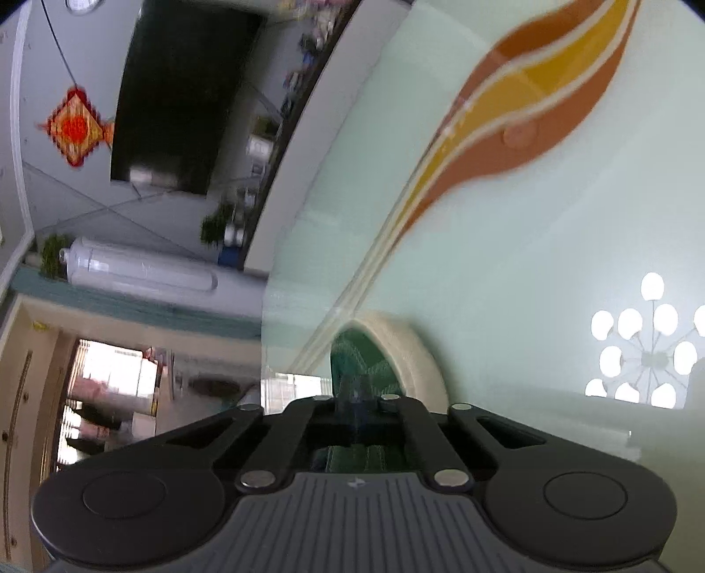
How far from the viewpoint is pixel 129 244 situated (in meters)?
2.352

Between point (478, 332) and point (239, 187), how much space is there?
7.770 ft

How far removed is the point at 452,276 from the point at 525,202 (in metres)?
0.086

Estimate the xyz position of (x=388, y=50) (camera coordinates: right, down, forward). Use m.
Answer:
(0.062, -0.457, 0.462)

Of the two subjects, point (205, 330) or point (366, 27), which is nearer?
point (366, 27)

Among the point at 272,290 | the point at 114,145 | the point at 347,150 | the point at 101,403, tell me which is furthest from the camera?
the point at 101,403

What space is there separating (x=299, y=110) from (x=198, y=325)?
1852 mm

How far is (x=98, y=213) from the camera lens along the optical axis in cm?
203.3

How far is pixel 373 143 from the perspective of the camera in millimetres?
446

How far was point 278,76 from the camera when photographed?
5.456 feet

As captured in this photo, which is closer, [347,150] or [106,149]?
[347,150]

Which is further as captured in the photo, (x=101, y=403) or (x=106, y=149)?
(x=101, y=403)

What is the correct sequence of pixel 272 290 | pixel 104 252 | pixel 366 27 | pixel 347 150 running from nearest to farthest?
pixel 347 150 → pixel 272 290 → pixel 366 27 → pixel 104 252

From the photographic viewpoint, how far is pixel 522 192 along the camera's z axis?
0.659 feet

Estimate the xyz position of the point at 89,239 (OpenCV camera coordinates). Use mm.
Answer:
(-2191, -533, 2023)

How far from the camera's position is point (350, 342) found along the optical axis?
0.215m

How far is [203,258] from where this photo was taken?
2.614 metres

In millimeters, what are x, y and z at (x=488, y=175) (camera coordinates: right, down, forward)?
(107, -102, 233)

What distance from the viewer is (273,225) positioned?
2.122 m

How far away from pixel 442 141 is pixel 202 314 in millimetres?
2653

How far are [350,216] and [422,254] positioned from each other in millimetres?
205

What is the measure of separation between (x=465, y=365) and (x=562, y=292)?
9.0cm

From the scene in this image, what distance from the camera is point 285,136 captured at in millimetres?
1693
